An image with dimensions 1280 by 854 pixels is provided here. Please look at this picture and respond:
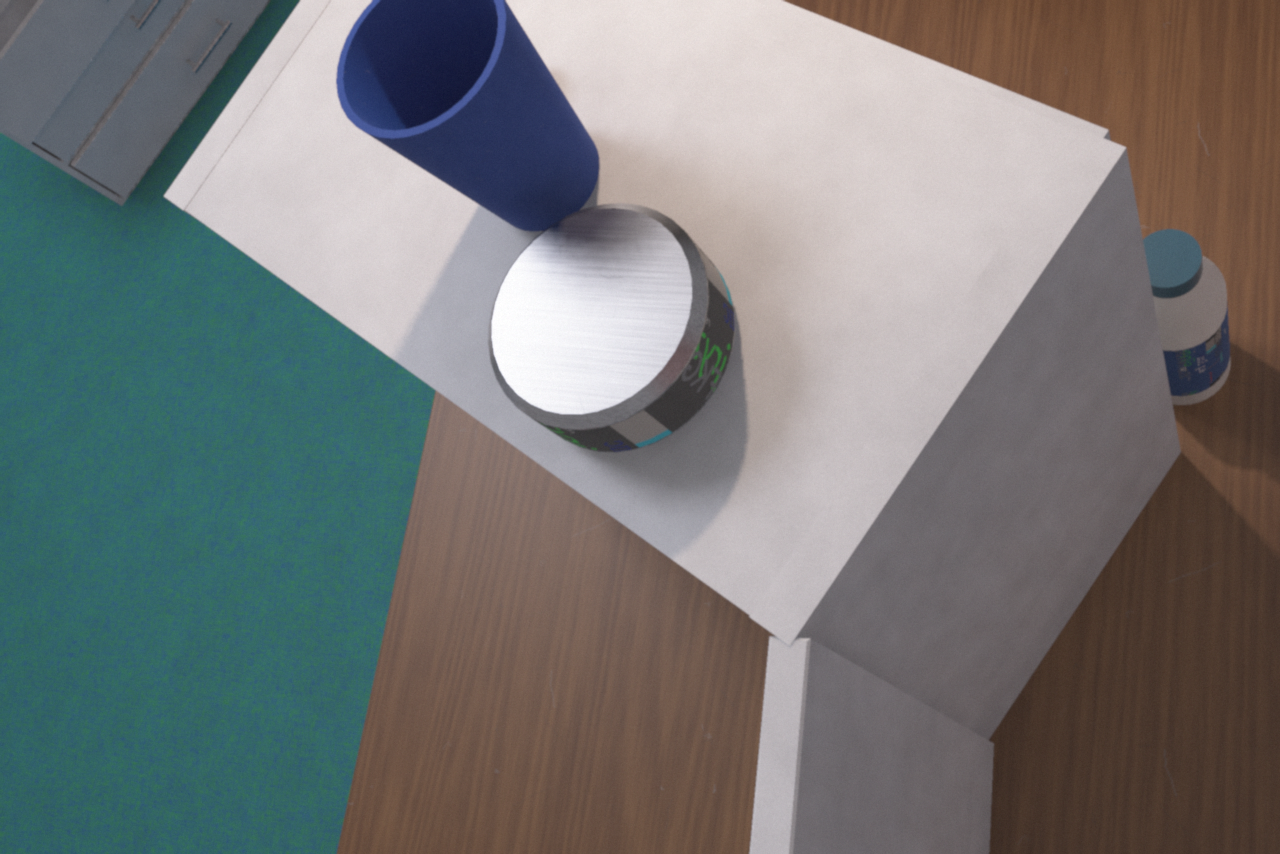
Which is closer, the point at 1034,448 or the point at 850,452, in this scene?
the point at 850,452

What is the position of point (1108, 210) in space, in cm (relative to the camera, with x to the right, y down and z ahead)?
(15.9, -7.3, 44.5)

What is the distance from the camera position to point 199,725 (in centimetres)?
194.7

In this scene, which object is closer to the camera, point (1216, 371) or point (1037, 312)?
point (1037, 312)

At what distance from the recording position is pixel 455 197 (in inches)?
21.30

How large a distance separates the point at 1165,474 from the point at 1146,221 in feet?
0.51

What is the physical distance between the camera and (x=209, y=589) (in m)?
2.02

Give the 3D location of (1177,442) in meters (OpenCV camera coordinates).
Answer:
(0.288, 0.008, 0.703)

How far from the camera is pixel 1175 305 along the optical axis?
0.63m

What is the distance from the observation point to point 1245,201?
2.456 feet

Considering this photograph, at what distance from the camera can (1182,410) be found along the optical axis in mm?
727

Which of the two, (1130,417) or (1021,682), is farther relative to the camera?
(1021,682)

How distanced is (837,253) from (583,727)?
447mm

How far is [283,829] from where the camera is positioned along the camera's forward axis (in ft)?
6.00

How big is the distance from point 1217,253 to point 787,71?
1.229 ft

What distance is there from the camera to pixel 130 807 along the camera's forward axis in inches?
76.85

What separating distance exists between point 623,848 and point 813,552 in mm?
416

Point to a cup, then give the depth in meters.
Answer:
[489,131], 0.445 meters

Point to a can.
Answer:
(612, 328)
